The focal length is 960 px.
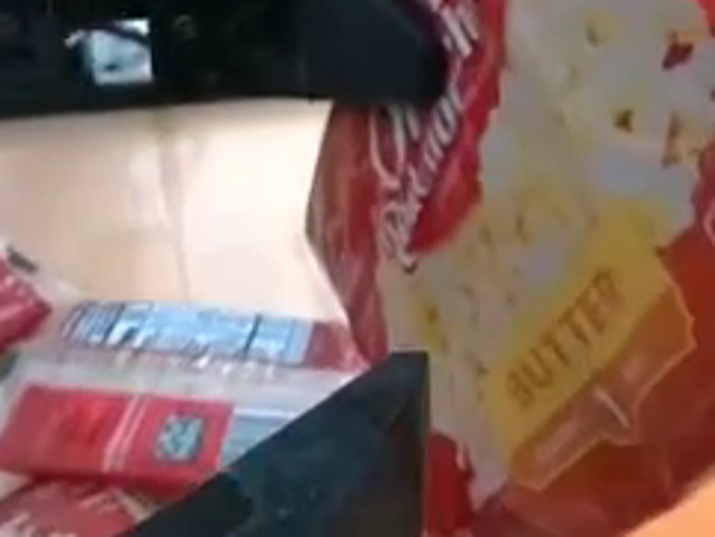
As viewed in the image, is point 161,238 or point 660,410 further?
point 161,238

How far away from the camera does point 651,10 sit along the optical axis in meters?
0.106

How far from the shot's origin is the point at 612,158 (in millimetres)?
115

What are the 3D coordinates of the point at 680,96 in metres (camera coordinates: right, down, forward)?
(0.037, -0.019, 0.104)

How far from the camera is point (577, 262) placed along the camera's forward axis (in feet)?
0.403

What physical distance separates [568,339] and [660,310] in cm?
1.8

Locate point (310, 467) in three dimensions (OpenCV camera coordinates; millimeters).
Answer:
(-3, 15, 76)

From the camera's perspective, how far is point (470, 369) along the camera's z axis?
148 millimetres

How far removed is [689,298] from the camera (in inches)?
4.13

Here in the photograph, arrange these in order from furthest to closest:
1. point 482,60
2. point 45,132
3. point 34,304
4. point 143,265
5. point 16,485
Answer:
point 45,132 > point 143,265 > point 34,304 > point 16,485 > point 482,60

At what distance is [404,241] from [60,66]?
1.581 feet

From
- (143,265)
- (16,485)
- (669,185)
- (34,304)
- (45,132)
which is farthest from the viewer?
(45,132)

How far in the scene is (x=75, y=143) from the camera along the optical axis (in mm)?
583

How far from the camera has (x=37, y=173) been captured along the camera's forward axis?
55.9 cm

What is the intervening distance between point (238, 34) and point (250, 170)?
0.377 meters

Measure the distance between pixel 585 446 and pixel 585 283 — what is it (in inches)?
0.87

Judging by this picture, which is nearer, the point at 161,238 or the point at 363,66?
the point at 363,66

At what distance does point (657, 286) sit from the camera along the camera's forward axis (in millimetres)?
110

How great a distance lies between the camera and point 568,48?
0.394 ft

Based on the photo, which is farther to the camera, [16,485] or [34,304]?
[34,304]

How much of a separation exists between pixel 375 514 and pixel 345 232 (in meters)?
0.109

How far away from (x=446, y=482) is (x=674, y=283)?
0.198ft

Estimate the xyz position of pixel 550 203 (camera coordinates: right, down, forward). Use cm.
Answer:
(2.6, -0.9, 12.6)
